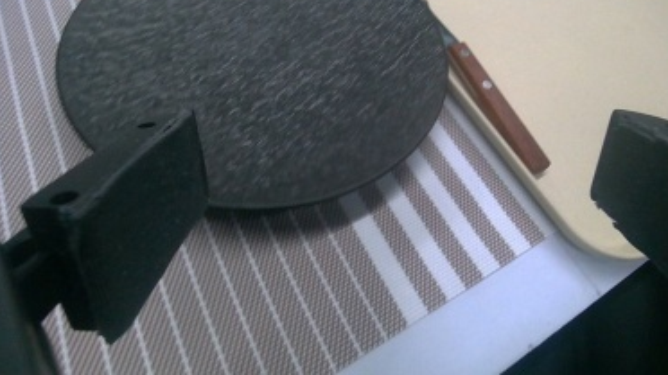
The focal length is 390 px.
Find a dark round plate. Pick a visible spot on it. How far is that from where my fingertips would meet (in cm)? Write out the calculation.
Where the fingertips would meet: pixel (392, 143), depth ≈ 10.8 cm
Dark round plate: pixel (275, 38), depth ≈ 23.5 cm
Ahead = object depth − fingertip depth = 23.5 − 10.8 = 12.7 cm
Right of the fingertips ≈ -6.5 cm
Down from the fingertips ≈ -6.9 cm
Total distance = √(ahead² + right² + down²) = √(12.7² + (-6.5)² + (-6.9)²) = 15.8 cm
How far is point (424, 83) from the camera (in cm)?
22.5
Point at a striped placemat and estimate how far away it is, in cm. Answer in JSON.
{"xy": [295, 286], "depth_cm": 17.6}
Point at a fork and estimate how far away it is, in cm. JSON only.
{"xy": [480, 87], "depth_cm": 23.9}
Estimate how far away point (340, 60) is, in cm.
23.2
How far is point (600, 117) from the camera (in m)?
0.26
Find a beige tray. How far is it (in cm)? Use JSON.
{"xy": [606, 29], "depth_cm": 30.8}
